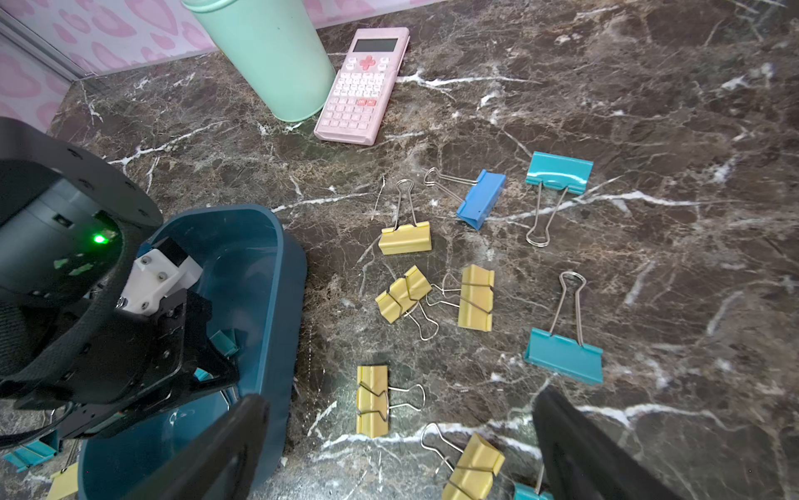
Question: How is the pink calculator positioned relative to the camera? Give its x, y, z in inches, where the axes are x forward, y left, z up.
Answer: (13.5, 1.9, 6.7)

